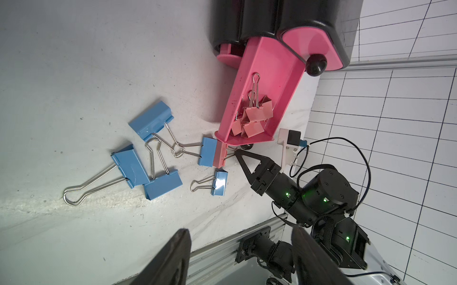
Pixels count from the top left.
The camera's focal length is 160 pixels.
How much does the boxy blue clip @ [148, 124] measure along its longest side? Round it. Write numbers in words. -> Two inches.
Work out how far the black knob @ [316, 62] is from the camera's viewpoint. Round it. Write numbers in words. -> Nine inches.
